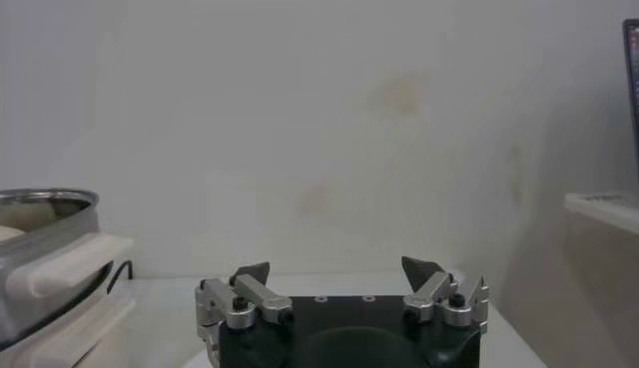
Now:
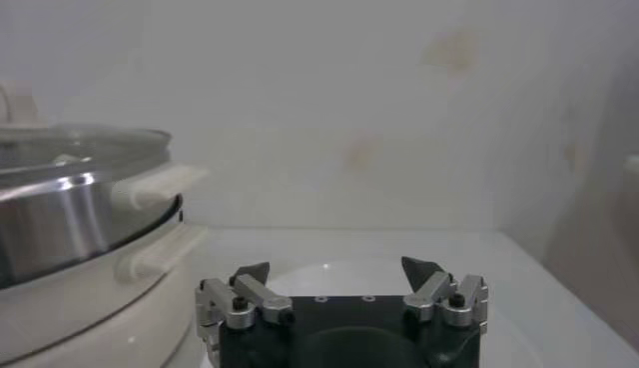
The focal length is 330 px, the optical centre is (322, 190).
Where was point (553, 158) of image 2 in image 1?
[500, 196]
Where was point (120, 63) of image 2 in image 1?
[60, 112]
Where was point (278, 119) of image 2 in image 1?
[228, 166]
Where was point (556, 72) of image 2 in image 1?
[495, 116]
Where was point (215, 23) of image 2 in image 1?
[160, 73]
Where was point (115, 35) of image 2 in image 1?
[55, 84]
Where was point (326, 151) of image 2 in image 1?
[279, 196]
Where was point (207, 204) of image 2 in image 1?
[157, 254]
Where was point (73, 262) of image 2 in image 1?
out of view
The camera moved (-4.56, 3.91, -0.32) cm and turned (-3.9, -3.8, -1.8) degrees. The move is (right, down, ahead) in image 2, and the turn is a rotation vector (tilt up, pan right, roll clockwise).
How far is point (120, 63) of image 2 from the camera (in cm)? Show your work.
Same point in image 1: (60, 112)
Lens distortion: small
Corrected for the turn = (60, 112) rotated by (3.9, 3.8, 1.8) degrees = (92, 85)
Parallax in x = 92 − 120 = -28 px
Pixels from centre = 92 − 322 = -230 px
Depth = (focal length × move right − pixels from centre × move ahead) / parallax = (330 × (-4.56) − (-230) × (-0.32)) / (-28) = (-1504.8 − 73.6) / (-28) = -1578.4 / (-28) = 56.4 cm
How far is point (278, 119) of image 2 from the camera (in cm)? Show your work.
Same point in image 1: (228, 166)
Lens distortion: small
Corrected for the turn = (228, 166) rotated by (3.9, 3.8, 1.8) degrees = (252, 141)
Parallax in x = 252 − 278 = -26 px
Pixels from centre = 252 − 322 = -70 px
Depth = (focal length × move right − pixels from centre × move ahead) / parallax = (330 × (-4.56) − (-70) × (-0.32)) / (-26) = (-1504.8 − 22.4) / (-26) = -1527.2 / (-26) = 58.7 cm
